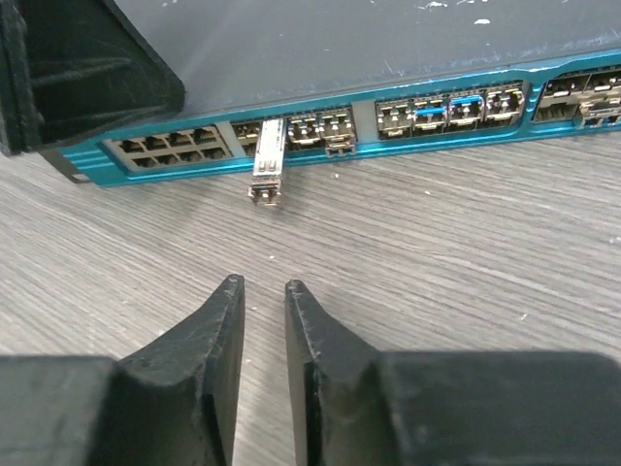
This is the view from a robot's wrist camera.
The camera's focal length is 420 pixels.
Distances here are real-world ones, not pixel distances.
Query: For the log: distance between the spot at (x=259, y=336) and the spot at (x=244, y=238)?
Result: 5.1 cm
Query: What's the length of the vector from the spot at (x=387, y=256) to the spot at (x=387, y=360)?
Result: 15.4 cm
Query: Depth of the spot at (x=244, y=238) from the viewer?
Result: 20.7 cm
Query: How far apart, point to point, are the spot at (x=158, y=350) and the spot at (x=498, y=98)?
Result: 16.3 cm
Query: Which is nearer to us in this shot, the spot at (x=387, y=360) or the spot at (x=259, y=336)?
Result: The spot at (x=387, y=360)
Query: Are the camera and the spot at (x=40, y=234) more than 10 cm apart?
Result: Yep
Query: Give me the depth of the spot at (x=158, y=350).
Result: 8.1 cm
